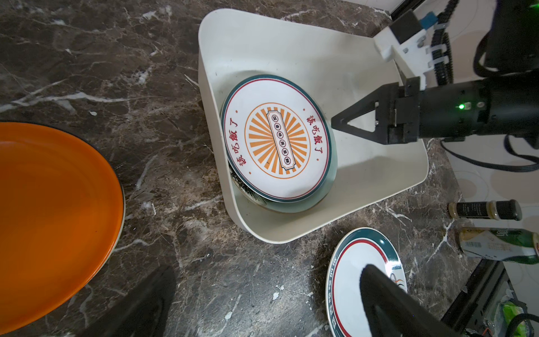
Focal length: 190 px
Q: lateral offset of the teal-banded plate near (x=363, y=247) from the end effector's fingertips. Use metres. 0.171m to the right
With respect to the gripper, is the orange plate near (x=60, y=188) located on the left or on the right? left
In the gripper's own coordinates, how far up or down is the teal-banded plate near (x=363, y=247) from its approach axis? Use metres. 0.174m down
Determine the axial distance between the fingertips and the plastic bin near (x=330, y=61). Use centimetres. 34.0cm
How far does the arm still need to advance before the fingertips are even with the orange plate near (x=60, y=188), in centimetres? 8.8cm
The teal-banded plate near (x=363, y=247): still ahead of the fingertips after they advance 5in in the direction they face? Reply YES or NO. YES
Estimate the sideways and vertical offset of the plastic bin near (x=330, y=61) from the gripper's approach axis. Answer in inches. 4.9in to the right, 3.8in up
